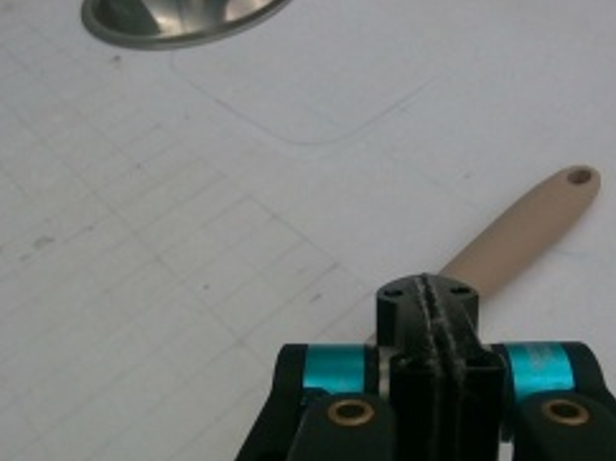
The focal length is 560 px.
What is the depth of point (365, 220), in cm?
22.9
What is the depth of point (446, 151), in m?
0.25
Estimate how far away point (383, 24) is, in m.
0.32
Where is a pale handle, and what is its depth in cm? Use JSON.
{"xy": [546, 212], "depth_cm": 20.7}
